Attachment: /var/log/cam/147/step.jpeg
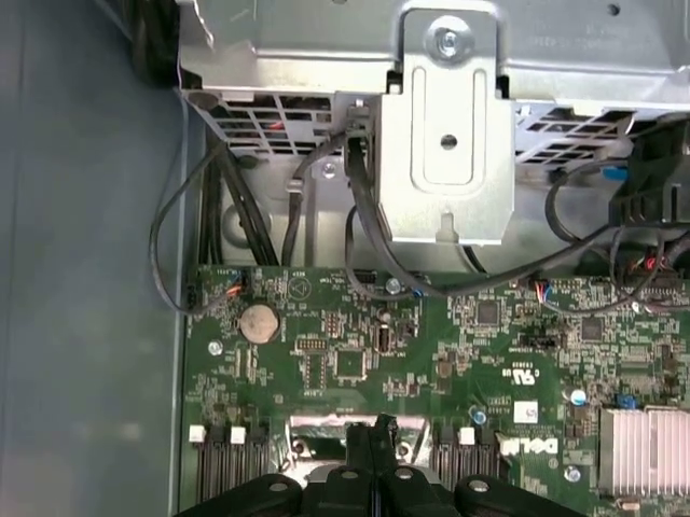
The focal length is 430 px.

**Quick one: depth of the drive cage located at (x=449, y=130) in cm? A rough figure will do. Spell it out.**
fifteen centimetres

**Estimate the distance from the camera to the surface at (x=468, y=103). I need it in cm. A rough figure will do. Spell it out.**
fifteen centimetres

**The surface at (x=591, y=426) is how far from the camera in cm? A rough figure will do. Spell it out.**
twenty-three centimetres

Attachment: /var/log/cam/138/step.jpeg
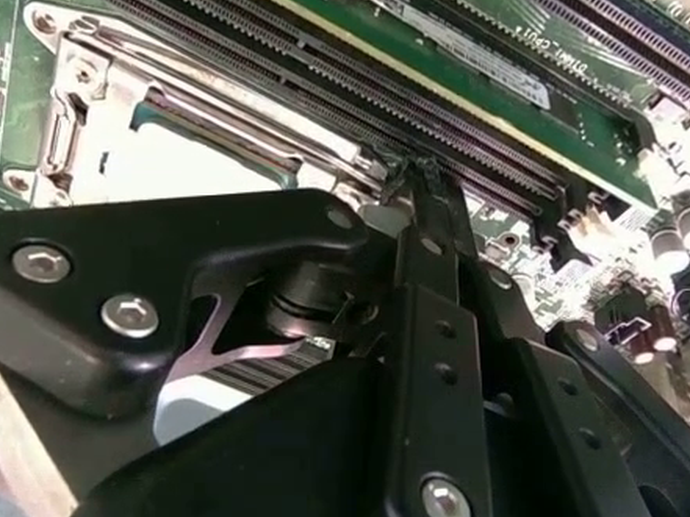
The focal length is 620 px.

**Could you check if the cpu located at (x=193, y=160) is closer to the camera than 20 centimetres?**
yes

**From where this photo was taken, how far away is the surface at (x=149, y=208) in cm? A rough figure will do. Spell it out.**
nine centimetres

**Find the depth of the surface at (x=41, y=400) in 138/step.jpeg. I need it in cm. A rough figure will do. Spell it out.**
seven centimetres

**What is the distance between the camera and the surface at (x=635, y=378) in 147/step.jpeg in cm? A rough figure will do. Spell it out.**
twenty-three centimetres

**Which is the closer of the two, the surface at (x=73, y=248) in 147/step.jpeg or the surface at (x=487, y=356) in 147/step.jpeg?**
the surface at (x=73, y=248) in 147/step.jpeg

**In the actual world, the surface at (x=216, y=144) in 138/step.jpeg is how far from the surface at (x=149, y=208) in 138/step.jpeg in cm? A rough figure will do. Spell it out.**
six centimetres

